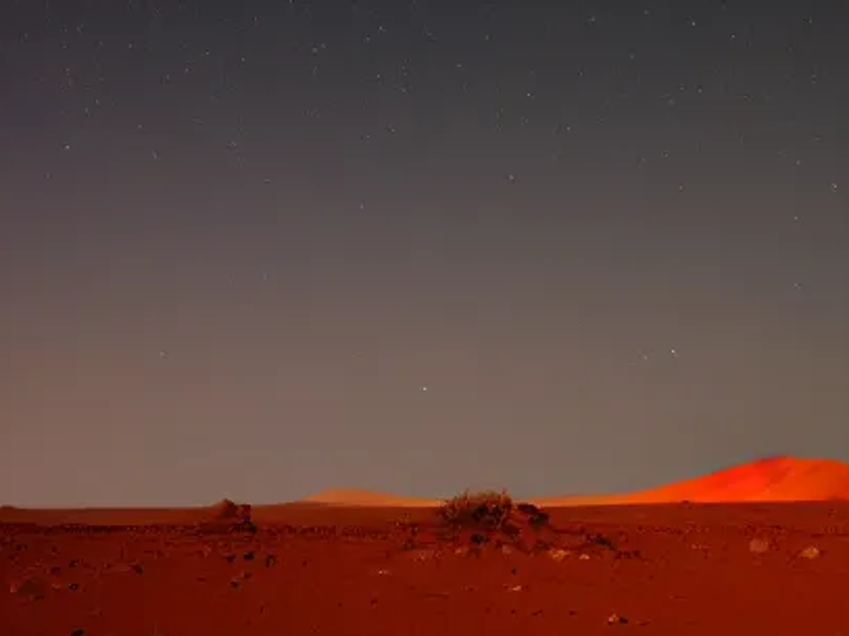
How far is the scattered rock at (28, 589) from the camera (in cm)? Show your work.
Edge pixels: (10, 585), (46, 590)
Physical size: about 38.5 cm
Apparent size = sqrt((46 - 10)^2 + (590 - 585)^2) = 36 px
Focal length: about 1010 px
Depth = focal length * physical size / apparent size = 1010 * 38.5 / 36 = 1080.1 cm
